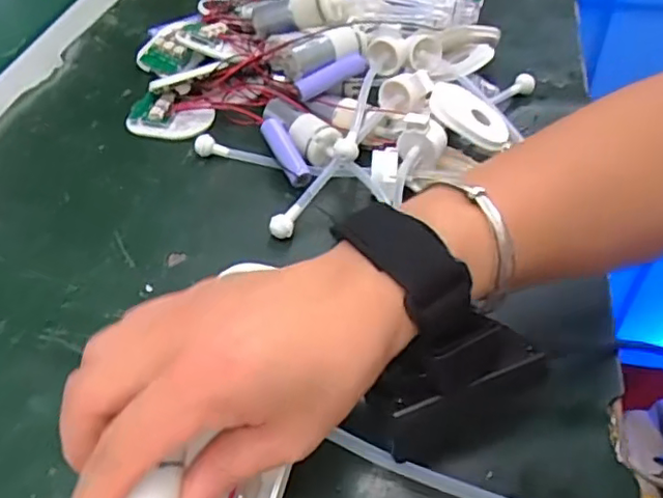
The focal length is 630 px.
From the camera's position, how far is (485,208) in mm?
244

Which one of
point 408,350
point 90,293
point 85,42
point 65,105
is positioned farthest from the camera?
point 85,42

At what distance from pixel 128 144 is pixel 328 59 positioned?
149mm

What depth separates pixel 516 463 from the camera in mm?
276

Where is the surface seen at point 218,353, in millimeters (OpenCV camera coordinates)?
(-35, 33, 196)

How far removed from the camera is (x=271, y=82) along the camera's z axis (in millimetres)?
442

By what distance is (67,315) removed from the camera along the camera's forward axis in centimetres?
32.1

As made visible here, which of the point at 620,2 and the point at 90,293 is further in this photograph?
the point at 620,2

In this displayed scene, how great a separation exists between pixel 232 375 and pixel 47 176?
274mm

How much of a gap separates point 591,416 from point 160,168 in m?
0.293

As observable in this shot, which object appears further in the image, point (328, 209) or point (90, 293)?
point (328, 209)

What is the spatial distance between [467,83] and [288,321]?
0.289 metres

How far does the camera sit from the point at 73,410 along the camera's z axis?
0.679ft

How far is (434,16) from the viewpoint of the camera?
1.476 feet

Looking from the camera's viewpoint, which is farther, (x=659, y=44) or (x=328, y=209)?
(x=659, y=44)

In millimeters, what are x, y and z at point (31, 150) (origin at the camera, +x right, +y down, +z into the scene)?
(-200, -65, 419)

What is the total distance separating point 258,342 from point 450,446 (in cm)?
12.5

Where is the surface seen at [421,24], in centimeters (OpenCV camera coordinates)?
(6.6, -16.4, 46.0)

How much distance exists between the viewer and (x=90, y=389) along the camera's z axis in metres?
0.205

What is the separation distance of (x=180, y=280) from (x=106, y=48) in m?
0.257

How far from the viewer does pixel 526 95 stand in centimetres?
46.3

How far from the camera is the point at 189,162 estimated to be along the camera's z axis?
0.421 meters

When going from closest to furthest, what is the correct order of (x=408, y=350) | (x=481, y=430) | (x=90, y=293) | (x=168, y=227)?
(x=408, y=350) → (x=481, y=430) → (x=90, y=293) → (x=168, y=227)
